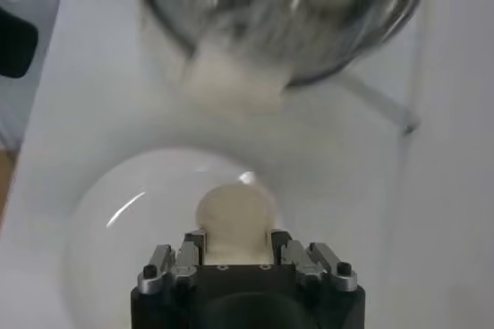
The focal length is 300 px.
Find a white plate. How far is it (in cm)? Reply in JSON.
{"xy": [134, 215], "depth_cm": 39.7}
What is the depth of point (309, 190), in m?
0.457
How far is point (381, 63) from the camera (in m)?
0.492
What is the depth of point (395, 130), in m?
0.494
